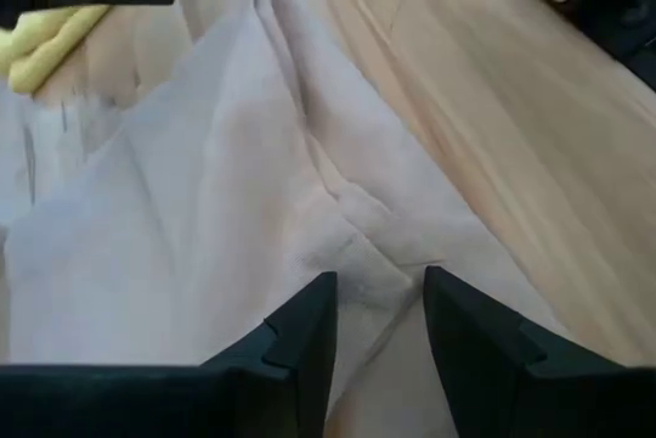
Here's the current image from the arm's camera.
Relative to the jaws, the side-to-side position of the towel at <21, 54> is 26.3cm to the left.
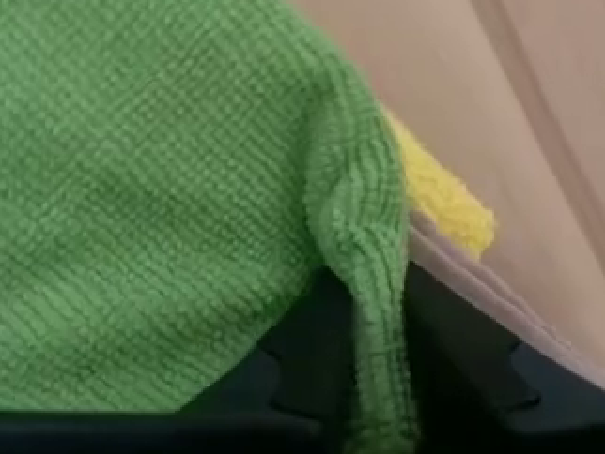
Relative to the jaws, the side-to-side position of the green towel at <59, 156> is 5.9cm to the left.
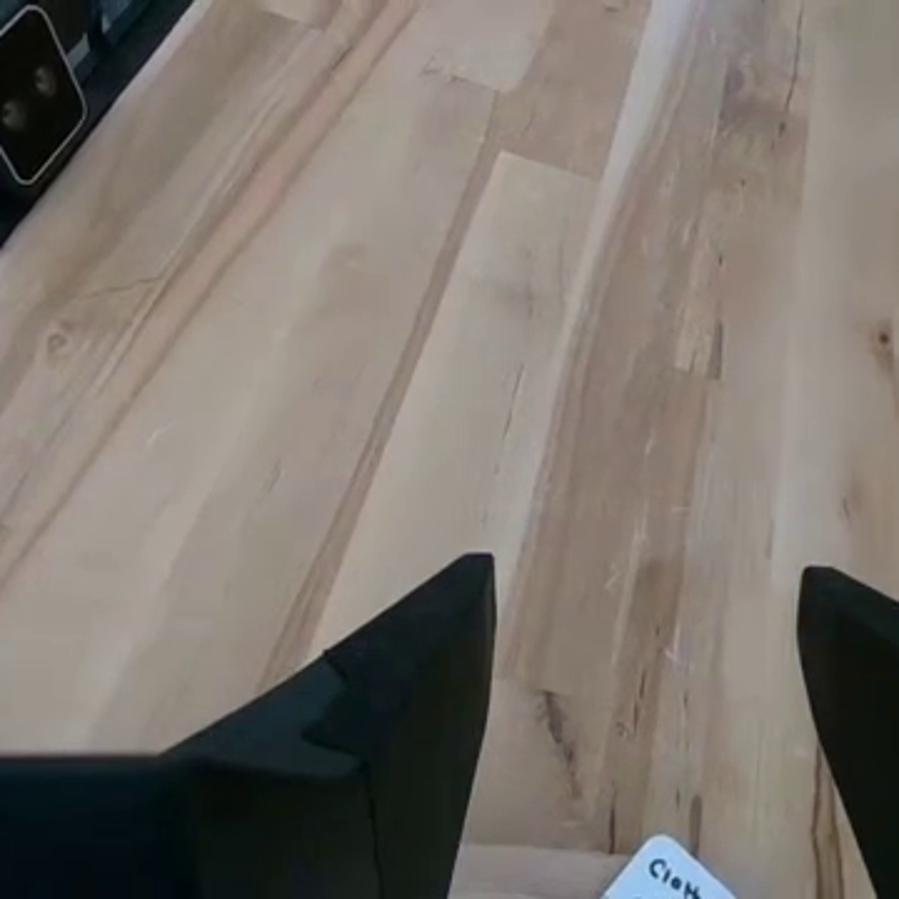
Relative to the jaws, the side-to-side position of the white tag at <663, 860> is 1.1cm to the right.
